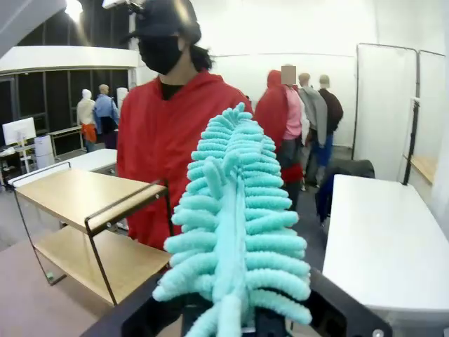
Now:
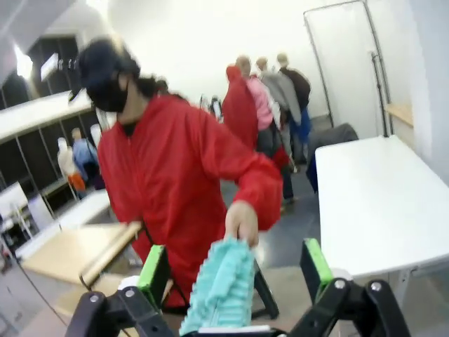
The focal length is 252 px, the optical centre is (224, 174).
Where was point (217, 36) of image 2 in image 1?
[268, 38]
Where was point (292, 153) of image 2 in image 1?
[305, 171]
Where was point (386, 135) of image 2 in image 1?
[404, 184]
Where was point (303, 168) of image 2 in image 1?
[312, 189]
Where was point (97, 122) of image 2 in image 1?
[125, 86]
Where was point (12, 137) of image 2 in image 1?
[39, 70]
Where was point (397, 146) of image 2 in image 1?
[413, 197]
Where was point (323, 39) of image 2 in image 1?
[370, 74]
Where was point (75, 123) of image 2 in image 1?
[105, 78]
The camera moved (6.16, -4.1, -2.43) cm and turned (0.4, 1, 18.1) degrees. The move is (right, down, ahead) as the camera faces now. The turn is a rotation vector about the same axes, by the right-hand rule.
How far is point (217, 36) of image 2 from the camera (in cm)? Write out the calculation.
In image 1: (268, 38)
Lens distortion: too large to triangulate
Estimated depth ≈ 466.8 cm
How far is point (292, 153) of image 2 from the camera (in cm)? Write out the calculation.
In image 1: (305, 171)
Lens distortion: small
With the camera's turn undone = (305, 171) rotated by (-0.4, -1, -18.1) degrees = (296, 149)
Shift in x = 296 − 292 = 4 px, too small to triangulate
Estimated depth ≈ 330.4 cm
